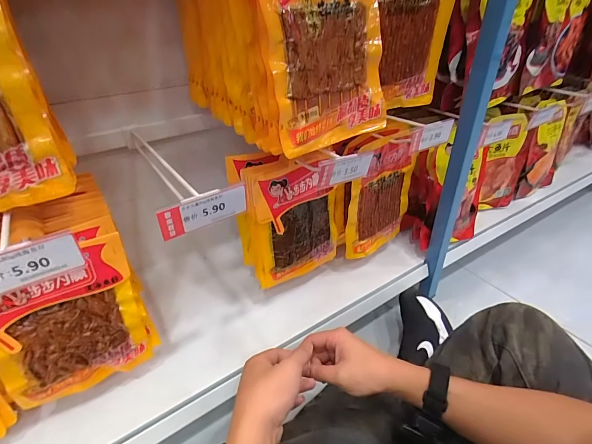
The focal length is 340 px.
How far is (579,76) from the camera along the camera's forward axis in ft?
3.45

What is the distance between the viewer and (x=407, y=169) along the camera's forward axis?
0.70m

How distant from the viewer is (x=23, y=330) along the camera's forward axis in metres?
0.39

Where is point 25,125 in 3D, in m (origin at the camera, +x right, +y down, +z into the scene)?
(-0.248, -0.089, 0.309)

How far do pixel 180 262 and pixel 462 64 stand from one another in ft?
2.36

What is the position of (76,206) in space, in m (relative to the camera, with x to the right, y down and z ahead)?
(-0.300, -0.022, 0.461)

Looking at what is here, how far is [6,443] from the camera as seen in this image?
0.47 metres

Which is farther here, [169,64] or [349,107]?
[169,64]

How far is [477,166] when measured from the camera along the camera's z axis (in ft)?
2.46

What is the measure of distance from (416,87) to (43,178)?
1.898 ft

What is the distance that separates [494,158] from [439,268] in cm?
33.3

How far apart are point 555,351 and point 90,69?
838mm

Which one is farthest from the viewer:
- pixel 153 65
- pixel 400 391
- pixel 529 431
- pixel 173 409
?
pixel 153 65

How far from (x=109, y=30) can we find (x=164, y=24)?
92mm

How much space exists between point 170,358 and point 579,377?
23.34 inches

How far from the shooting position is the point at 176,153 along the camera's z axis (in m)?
0.74

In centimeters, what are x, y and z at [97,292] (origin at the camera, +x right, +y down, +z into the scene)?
(-25.1, 8.9, 42.6)

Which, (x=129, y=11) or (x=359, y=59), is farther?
(x=129, y=11)

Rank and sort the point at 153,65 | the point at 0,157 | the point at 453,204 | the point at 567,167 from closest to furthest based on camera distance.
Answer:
the point at 0,157, the point at 153,65, the point at 453,204, the point at 567,167

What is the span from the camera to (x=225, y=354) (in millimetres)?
575

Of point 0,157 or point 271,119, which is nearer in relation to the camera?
point 0,157

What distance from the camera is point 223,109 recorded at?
0.53m

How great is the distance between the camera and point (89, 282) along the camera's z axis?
16.31 inches
